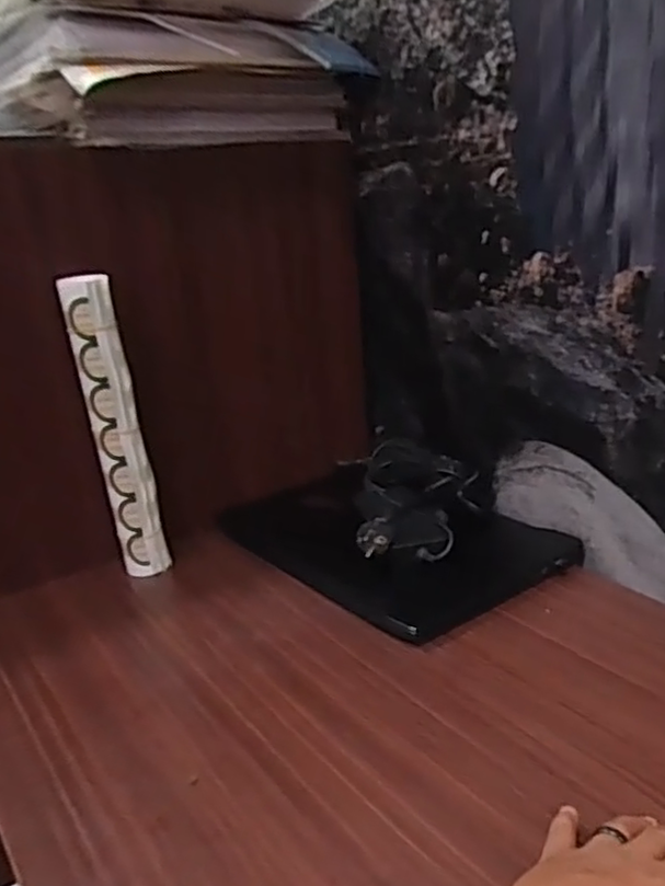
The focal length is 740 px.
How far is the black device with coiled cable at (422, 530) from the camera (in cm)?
85.8
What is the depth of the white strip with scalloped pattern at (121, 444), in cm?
79.9
